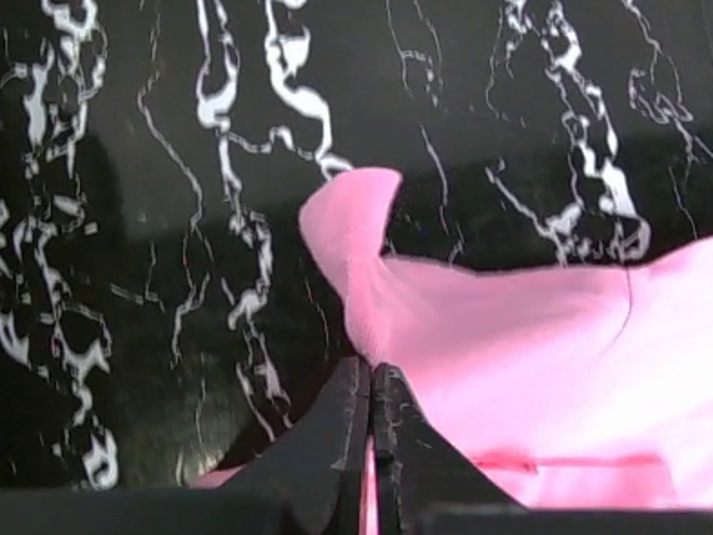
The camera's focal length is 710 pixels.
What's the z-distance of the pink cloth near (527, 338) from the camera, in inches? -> 11.9 in.
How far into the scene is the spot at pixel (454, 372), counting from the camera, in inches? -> 11.7 in.
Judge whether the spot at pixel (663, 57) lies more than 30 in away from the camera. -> No.
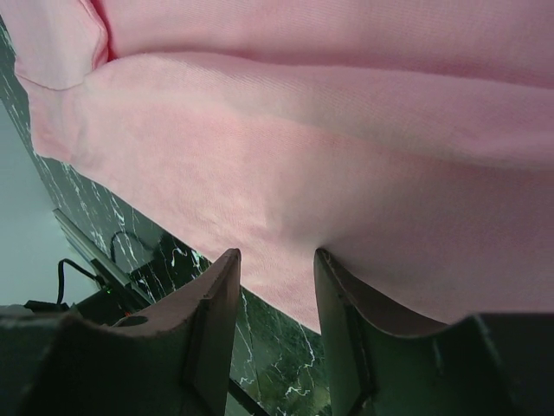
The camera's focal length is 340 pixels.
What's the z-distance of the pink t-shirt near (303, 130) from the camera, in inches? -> 4.9 in.
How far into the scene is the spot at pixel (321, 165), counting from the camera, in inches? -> 5.0 in.
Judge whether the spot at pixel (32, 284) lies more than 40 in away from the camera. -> No.
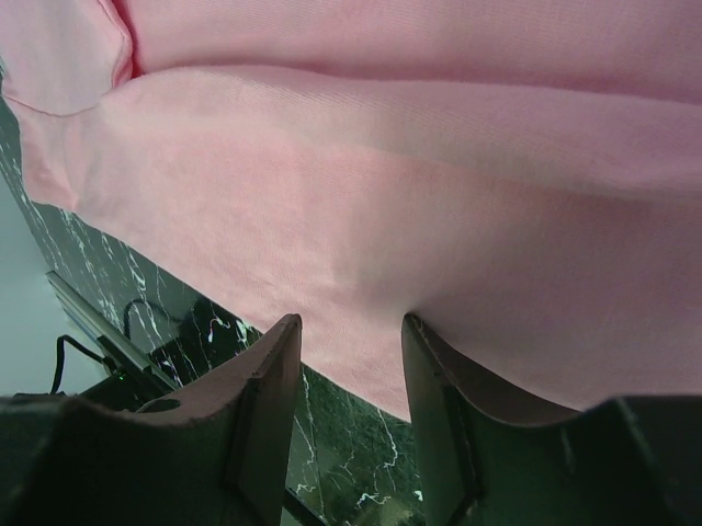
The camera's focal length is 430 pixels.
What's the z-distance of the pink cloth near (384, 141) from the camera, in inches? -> 4.6 in.
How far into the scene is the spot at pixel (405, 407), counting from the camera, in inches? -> 6.8 in.
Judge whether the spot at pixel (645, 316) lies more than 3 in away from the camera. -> Yes.
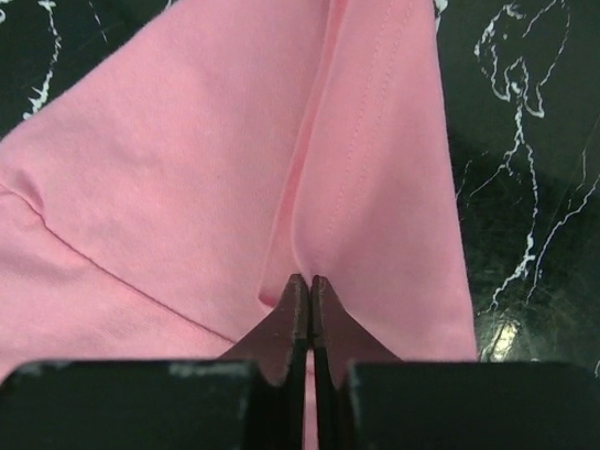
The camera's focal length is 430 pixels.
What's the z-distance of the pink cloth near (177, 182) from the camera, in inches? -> 6.0 in.
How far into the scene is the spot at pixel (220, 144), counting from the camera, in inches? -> 5.9 in.
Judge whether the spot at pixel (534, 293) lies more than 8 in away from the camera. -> No.
